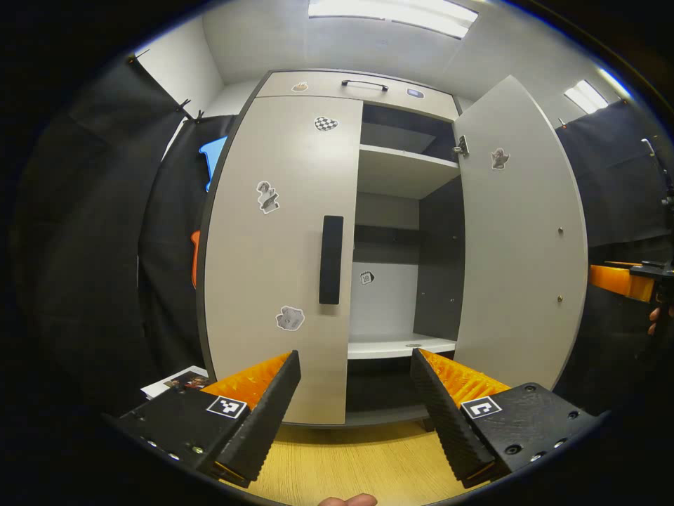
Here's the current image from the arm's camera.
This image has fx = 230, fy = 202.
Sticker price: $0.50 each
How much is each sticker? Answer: $0.50
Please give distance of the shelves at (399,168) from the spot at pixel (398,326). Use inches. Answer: Approximately 21.8 in.
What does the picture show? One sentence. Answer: A gripper with two black and orange fingers faces a pale cabinet with one door open.
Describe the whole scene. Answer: A fisheye view shows a light-coloured cabinet with its right door open and mostly empty shelves inside. Black curtains hang on both sides, and black and orange gripper fingers reach in from the bottom. A fingertip shows at the bottom edge, above a wood-look surface.
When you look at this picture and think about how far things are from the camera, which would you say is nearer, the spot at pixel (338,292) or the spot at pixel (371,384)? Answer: The spot at pixel (338,292).
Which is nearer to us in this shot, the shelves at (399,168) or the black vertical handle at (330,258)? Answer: The black vertical handle.
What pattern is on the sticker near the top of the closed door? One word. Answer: Checkered
